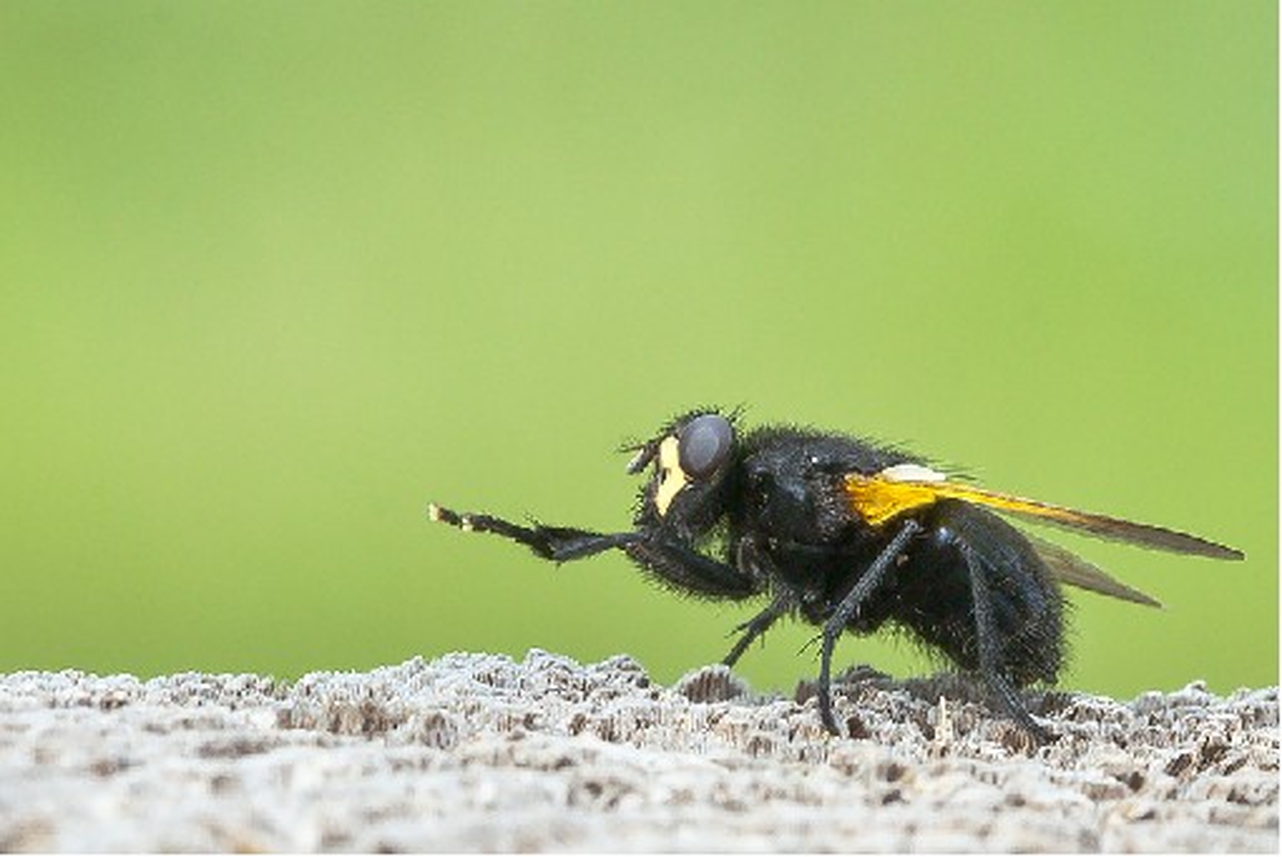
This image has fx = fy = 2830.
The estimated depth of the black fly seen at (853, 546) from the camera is 0.09 m.
